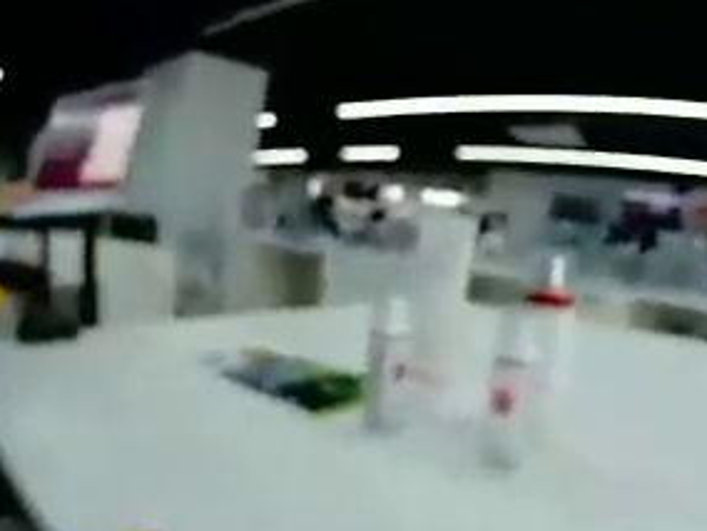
camera depth of point (x=83, y=108)	1.023 m.
camera depth of point (x=352, y=484)	0.344 m.
point (x=613, y=342) to point (x=352, y=484) straight line	0.773 m.
point (x=265, y=275) minus point (x=613, y=392) depth	3.419 m.
distance camera to point (x=613, y=342)	0.930 m.
